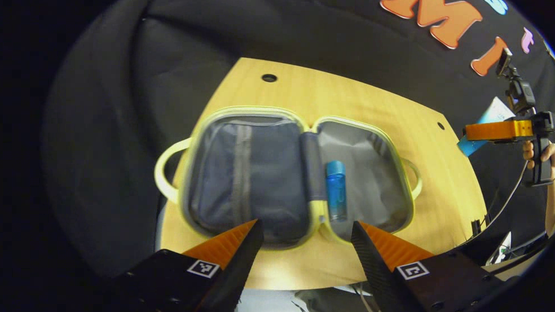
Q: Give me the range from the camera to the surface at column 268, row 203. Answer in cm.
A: 31
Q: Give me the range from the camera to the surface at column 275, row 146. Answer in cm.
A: 38
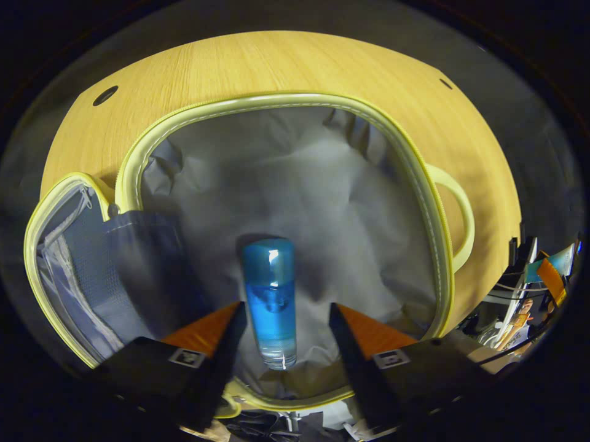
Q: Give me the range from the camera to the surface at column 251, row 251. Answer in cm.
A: 14
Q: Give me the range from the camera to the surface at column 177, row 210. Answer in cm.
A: 15
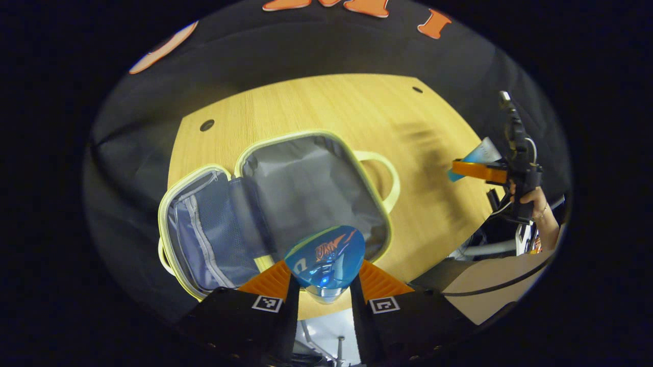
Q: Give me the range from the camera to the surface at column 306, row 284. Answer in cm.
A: 9
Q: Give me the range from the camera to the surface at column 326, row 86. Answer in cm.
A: 47
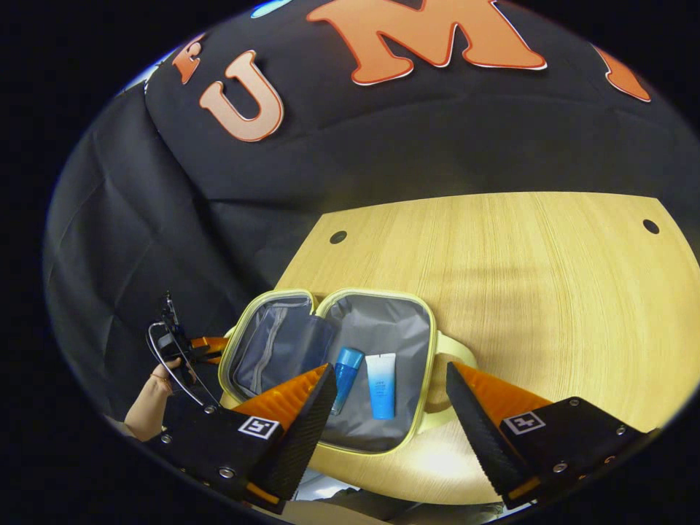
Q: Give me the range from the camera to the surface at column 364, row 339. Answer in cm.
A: 38
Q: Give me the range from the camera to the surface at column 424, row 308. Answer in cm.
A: 32
